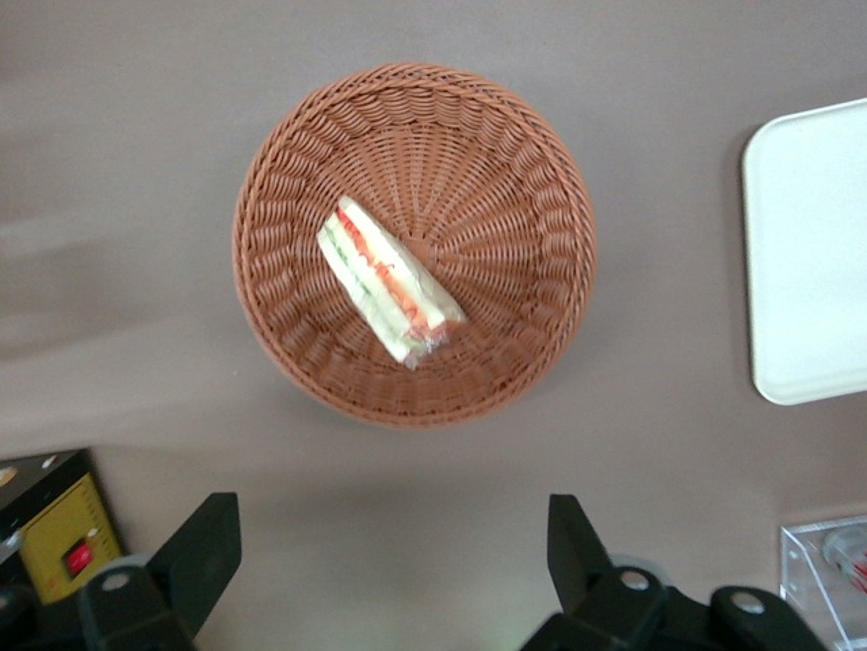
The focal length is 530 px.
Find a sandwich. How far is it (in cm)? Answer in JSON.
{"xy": [389, 282], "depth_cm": 38.5}
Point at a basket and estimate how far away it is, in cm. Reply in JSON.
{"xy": [542, 217], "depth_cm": 44.9}
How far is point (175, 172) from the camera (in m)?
0.455
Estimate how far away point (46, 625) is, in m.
0.098
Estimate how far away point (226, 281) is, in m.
0.482
